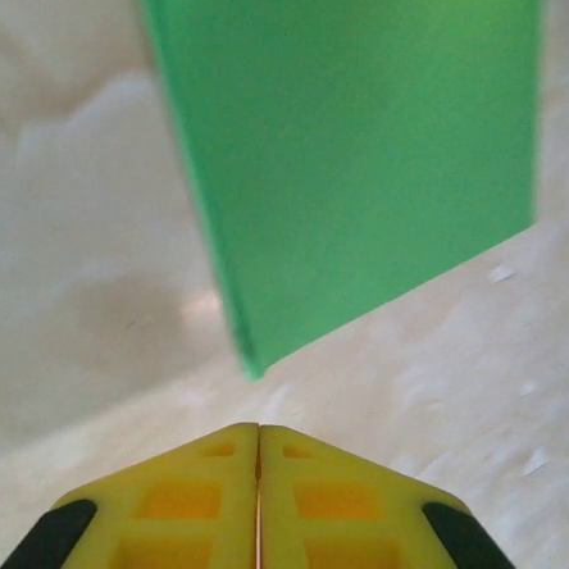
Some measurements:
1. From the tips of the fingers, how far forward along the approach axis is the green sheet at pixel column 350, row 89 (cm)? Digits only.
4
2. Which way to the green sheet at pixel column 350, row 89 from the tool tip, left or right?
right
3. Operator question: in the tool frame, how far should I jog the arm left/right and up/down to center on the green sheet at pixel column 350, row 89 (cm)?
right by 2, then up by 6
